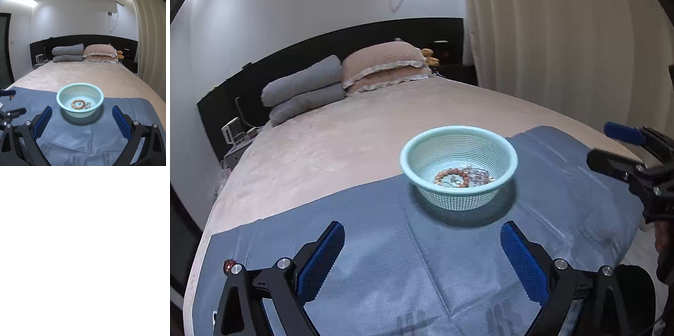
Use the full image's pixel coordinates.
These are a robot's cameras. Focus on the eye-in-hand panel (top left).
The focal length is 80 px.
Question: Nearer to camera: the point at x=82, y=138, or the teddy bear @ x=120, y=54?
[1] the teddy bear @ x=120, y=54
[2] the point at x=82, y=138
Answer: 2

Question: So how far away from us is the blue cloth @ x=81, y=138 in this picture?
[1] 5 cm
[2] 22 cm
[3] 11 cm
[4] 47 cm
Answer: 2

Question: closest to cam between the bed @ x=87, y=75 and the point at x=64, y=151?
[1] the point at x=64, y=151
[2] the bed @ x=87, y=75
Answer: 1

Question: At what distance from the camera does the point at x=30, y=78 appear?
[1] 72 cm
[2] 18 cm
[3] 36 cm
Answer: 1

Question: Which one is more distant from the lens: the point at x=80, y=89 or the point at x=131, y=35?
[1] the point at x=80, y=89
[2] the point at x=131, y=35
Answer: 2

